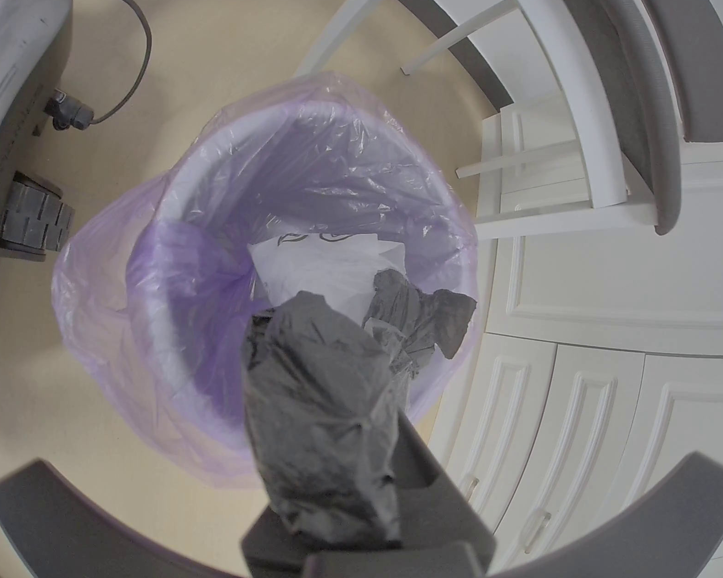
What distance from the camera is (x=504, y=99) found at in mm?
742

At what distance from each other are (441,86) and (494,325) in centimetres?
72.6

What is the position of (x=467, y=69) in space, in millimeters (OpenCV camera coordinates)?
(428, -874, 671)

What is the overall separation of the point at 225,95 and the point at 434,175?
0.350 meters

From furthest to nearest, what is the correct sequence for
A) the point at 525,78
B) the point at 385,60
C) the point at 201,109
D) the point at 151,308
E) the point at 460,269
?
the point at 525,78
the point at 385,60
the point at 201,109
the point at 460,269
the point at 151,308

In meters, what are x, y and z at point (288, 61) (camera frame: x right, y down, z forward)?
(-0.135, -0.413, 0.312)

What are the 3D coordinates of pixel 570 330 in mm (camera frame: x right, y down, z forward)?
(431, 93, 390)

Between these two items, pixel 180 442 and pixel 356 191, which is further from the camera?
pixel 180 442

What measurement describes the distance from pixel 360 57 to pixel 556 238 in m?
0.625

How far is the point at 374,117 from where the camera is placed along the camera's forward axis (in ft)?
0.451

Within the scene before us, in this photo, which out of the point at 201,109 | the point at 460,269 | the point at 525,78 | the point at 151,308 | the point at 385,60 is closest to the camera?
the point at 151,308

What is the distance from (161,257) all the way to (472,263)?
0.693 ft

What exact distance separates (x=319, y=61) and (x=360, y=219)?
27.3 centimetres

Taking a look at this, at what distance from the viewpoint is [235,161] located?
0.093 meters

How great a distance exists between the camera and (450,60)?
2.019 feet

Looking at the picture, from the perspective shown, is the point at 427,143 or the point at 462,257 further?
the point at 427,143

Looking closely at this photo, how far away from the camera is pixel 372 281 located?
13.4 centimetres

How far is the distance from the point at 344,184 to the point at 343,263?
9.0 cm

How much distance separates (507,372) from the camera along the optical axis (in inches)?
18.75

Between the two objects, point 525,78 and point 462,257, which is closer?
point 462,257

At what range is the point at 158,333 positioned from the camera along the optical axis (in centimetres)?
7.8

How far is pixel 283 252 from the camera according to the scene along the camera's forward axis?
0.148 m

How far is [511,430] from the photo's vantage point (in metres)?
0.425
